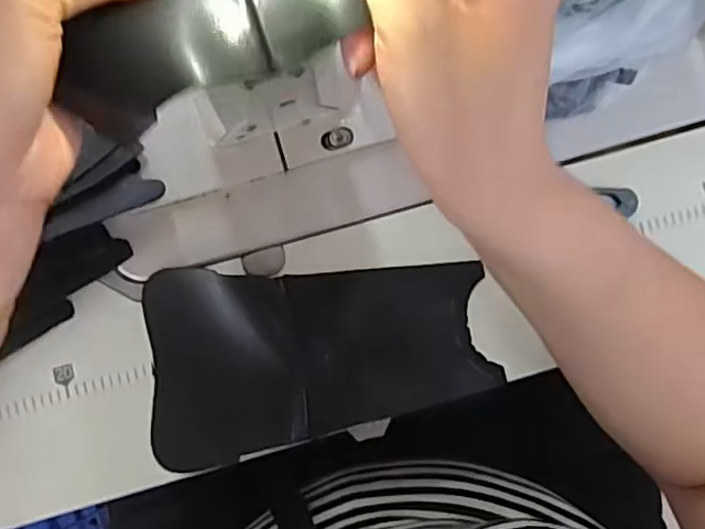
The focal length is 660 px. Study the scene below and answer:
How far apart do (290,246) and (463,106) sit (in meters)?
0.20

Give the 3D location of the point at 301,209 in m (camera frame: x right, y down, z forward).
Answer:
(-0.030, -0.032, 0.394)

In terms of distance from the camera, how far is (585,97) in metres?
0.39

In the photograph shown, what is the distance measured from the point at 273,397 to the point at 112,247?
0.418 feet

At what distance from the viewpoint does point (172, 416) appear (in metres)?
0.38

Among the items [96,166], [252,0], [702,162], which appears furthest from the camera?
[702,162]

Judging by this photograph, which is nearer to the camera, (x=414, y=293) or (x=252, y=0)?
(x=252, y=0)

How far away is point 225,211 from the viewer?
1.284 feet

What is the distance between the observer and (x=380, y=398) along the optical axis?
37.8 cm

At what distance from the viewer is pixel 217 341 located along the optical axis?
0.38 metres

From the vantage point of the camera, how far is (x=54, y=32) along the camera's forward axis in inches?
7.39

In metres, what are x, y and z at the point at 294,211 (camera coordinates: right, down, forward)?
(-0.034, -0.032, 0.394)

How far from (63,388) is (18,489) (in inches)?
2.40

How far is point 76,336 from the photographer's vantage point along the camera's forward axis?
38.5 cm

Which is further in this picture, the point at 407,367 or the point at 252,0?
the point at 407,367

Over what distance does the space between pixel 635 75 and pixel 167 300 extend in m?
0.30

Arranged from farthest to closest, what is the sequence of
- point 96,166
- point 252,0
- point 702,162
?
point 702,162 > point 96,166 > point 252,0

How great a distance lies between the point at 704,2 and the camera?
0.35 meters

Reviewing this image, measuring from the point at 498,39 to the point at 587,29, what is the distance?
0.17 m

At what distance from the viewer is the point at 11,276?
0.726ft

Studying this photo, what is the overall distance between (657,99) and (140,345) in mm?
336

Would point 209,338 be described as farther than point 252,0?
Yes

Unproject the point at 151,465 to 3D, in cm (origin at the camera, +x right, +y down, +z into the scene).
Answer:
(-11.4, 11.4, 37.6)
